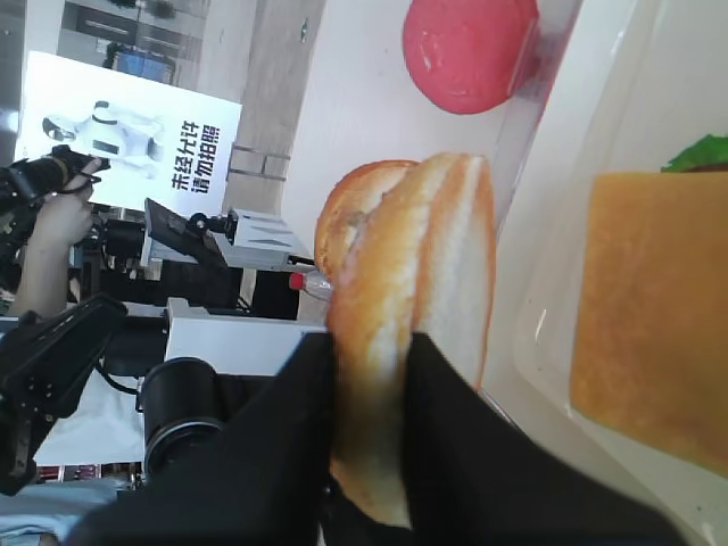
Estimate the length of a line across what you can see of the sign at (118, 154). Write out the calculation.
Physical span ~ 62.6 cm
Opposite edges: (106, 203), (138, 79)
Span in the image = sqrt((138 - 106)**2 + (203 - 79)**2) = 128 px
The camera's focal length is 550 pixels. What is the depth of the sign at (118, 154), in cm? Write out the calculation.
Depth = focal length * physical span / span in the image = 550 * 62.6 / 128 = 269.0 cm
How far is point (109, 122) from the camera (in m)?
2.589
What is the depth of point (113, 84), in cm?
254.2
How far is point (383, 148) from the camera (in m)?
0.492
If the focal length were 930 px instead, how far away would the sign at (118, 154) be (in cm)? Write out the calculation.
Depth = focal length * physical span / span in the image = 930 * 62.6 / 128 = 454.8 cm
